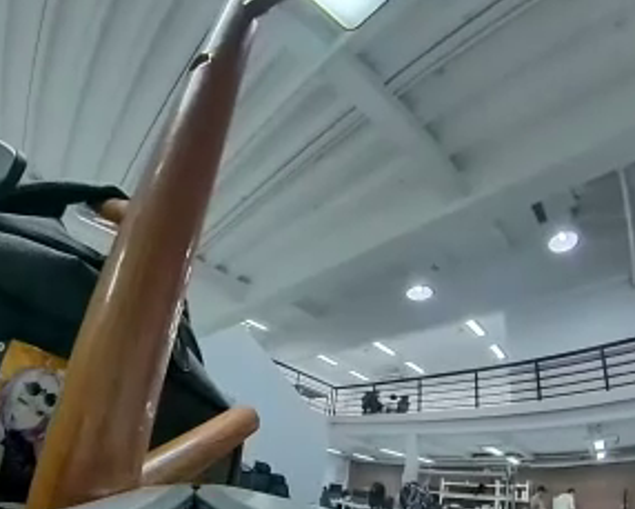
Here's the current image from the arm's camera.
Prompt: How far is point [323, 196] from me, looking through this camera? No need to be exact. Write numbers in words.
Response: seven feet

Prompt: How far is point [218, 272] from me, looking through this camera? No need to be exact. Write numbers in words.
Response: nine feet

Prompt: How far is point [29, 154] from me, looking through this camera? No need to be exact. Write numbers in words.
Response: six feet

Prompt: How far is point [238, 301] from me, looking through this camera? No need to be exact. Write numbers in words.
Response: nine feet

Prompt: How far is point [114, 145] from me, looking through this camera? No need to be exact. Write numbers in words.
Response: six feet

